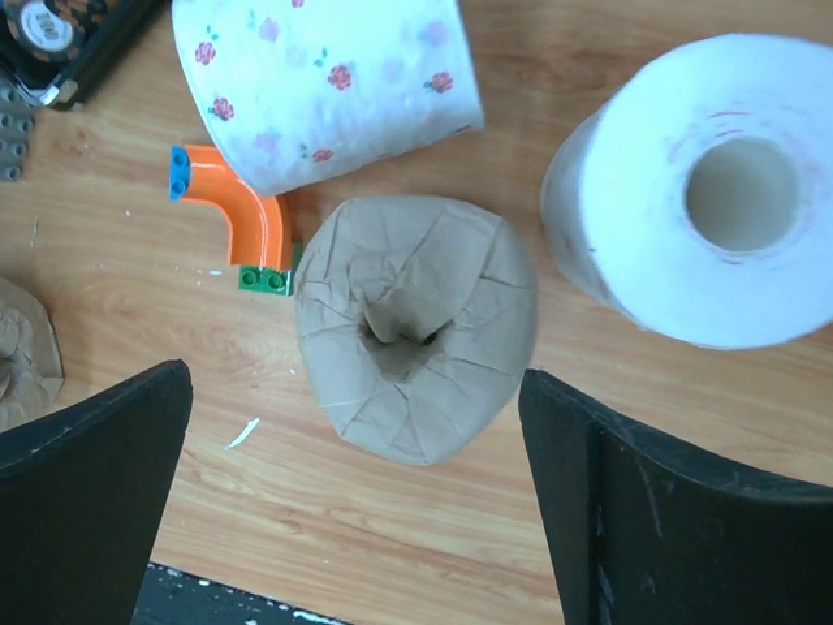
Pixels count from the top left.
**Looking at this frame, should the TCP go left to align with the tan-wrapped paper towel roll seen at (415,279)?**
No

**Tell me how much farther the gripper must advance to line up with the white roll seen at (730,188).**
Close to 83 millimeters.

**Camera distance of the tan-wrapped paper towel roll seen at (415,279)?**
The tan-wrapped paper towel roll seen at (415,279) sits about 212 millimeters away.

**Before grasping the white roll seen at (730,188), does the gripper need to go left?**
No

